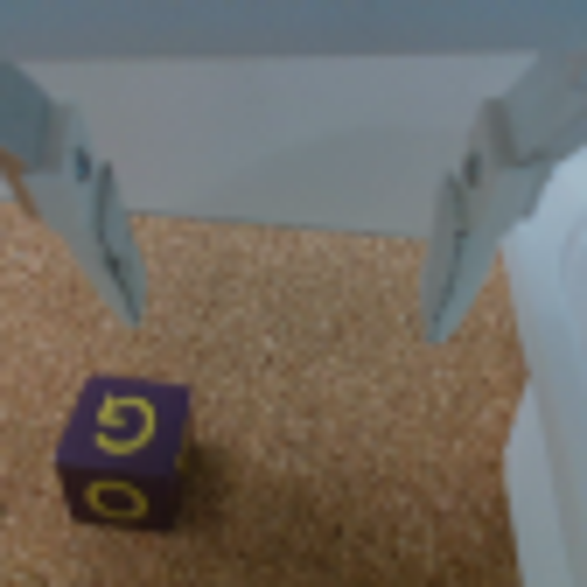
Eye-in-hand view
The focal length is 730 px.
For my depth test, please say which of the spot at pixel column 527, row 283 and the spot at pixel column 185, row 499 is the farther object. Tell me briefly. The more distant is the spot at pixel column 185, row 499.
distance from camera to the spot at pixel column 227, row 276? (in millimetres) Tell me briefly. 328 millimeters.
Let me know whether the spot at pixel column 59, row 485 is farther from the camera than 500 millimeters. No
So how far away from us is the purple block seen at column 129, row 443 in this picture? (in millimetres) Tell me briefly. Around 225 millimeters.
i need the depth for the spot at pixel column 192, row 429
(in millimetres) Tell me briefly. I'd say 257 millimeters.
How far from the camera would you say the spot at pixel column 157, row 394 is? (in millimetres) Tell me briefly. Roughly 239 millimeters from the viewpoint.
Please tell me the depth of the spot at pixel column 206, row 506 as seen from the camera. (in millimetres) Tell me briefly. The camera is 250 millimeters from the spot at pixel column 206, row 506.
